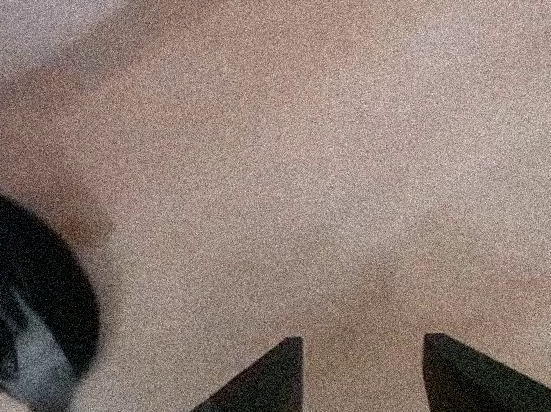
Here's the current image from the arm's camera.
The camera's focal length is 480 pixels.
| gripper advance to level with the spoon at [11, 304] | 0.7 centimeters. |
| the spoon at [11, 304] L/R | Left. |
